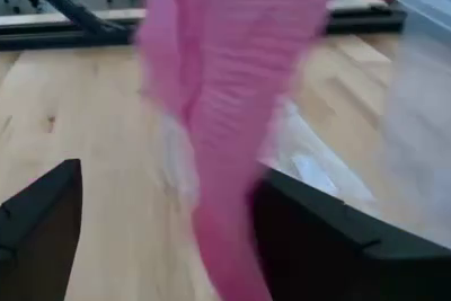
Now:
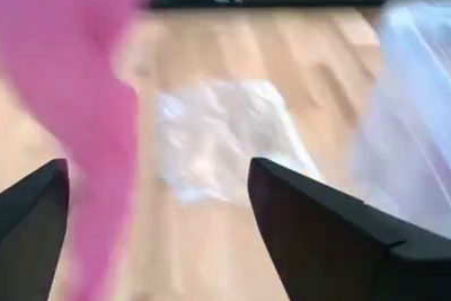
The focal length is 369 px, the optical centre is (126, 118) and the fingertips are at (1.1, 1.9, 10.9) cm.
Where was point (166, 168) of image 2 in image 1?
[176, 175]
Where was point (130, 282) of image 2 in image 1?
[143, 293]
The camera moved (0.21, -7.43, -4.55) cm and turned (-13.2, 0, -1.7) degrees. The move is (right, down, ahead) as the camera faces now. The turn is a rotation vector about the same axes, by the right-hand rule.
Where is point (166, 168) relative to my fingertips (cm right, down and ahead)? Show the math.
Match in image 1: (176, 175)
Lens distortion: small
Without the rotation = (176, 175) rotated by (13.2, 0, 1.7) degrees = (175, 91)
Disparity in y = 91 − 168 = -77 px
Pixels from centre = 91 − 118 = -27 px
Depth = (focal length × move down − pixels from centre × move ahead) ÷ disparity = (369 × (-7.43) − (-27) × (-4.55)) ÷ (-77) = (-2741.67 − 122.85) ÷ (-77) = -2864.52 ÷ (-77) = 37.2 cm
Right of the camera = (x − centre x) × depth ÷ focal length = (166 − 126) × 37.2 ÷ 369 = 4.0 cm
Down from the camera = (y − centre y) × depth ÷ focal length = (168 − 118) × 37.2 ÷ 369 = 5.0 cm
Offset = (right, down, depth) − fingertips = (4.0, 5.0, 37.2) − (1.1, 1.9, 10.9) = (2.9, 3.1, 26.3) cm
Between the fingers? no
